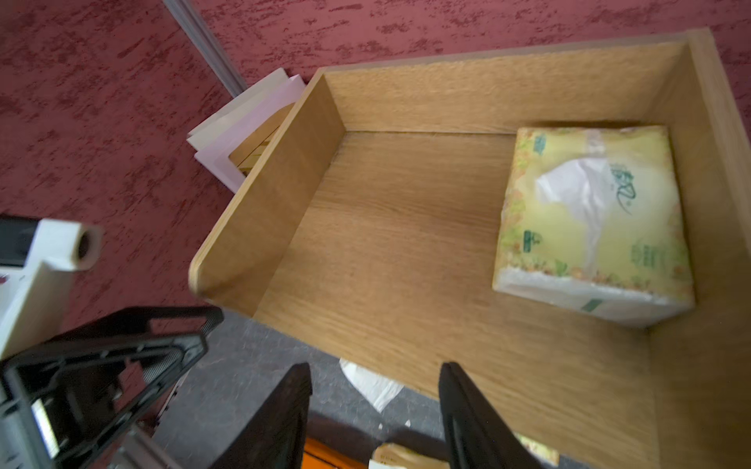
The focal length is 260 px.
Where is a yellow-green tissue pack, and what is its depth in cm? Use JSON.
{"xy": [593, 251], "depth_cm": 15.8}
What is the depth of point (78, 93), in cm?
44.3
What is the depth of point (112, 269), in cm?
52.0
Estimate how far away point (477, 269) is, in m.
0.221
